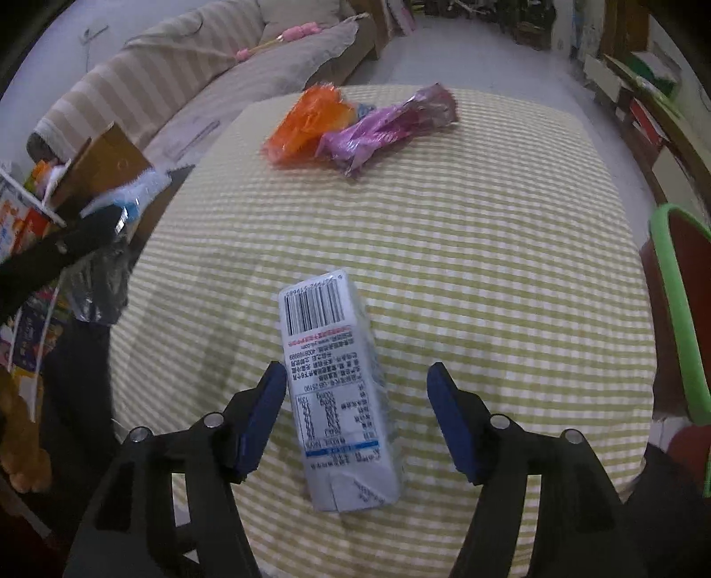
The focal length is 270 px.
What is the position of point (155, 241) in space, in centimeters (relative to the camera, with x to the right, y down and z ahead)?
(-23.7, -6.9, 25.5)

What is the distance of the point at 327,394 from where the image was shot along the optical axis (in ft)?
0.346

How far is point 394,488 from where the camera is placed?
87 millimetres

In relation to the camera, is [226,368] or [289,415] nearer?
[289,415]

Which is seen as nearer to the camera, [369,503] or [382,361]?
[369,503]

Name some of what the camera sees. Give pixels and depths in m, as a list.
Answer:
- small carton (339, 391): 0.105 m

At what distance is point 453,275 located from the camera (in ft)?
0.553

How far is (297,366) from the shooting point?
11.3 centimetres

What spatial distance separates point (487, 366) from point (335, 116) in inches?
9.68

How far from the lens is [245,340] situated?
0.180 m

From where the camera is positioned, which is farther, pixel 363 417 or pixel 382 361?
pixel 382 361

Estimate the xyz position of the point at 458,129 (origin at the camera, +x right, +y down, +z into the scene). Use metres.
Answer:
(0.105, -0.175, 0.227)

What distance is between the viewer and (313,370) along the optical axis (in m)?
0.111

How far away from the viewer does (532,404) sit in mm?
127

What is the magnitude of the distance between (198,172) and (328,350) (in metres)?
0.327

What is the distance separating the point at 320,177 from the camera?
0.750 feet

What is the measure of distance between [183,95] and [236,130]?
2.917ft

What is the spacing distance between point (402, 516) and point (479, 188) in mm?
236
